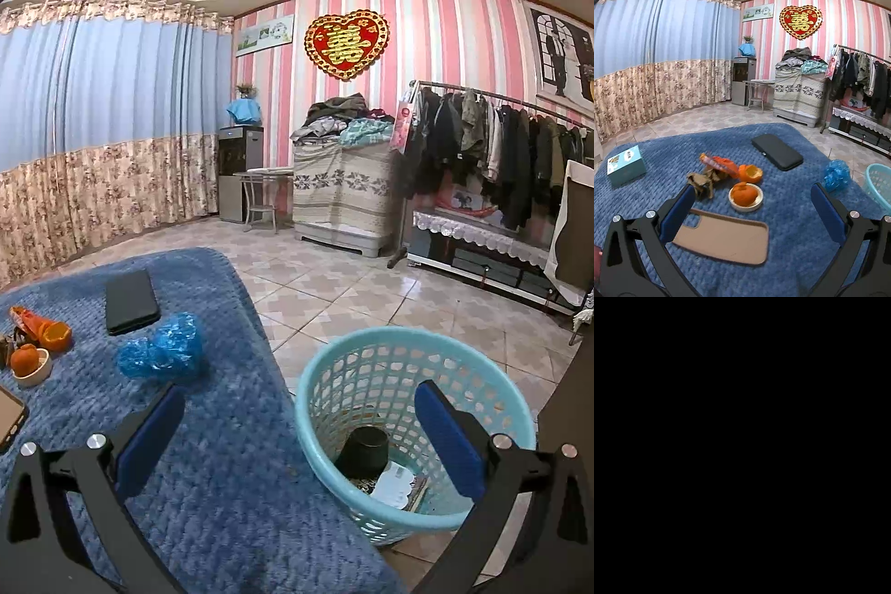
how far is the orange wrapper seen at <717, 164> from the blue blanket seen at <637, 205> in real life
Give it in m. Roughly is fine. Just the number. 0.2
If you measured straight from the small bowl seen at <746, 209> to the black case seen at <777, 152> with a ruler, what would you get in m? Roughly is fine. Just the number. 0.2
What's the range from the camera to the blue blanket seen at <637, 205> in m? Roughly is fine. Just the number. 0.2
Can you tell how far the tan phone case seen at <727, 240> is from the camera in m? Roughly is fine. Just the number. 0.2
